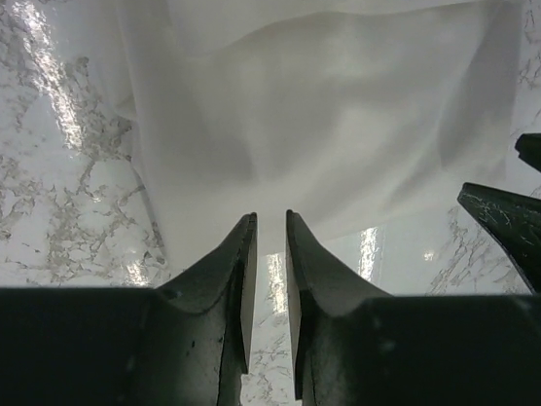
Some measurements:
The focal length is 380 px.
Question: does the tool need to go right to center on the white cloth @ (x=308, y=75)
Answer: yep

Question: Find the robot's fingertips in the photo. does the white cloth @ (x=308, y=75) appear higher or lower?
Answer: higher

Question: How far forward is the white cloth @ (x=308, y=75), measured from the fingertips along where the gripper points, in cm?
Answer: 5.8

